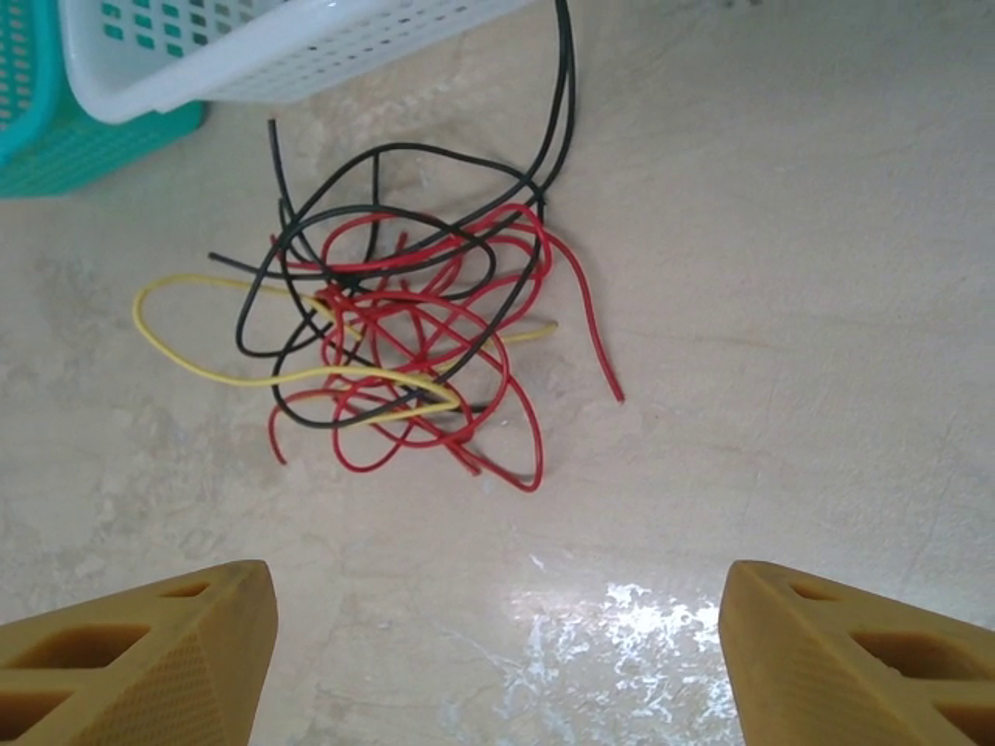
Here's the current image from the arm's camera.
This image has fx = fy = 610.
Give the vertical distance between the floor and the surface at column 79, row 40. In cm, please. 10.4 centimetres.
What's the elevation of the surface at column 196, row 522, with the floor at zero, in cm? 0.0 centimetres.
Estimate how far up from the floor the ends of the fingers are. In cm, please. 18.4 centimetres.
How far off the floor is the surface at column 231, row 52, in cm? 10.5 centimetres.
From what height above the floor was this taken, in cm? 26.4 centimetres.
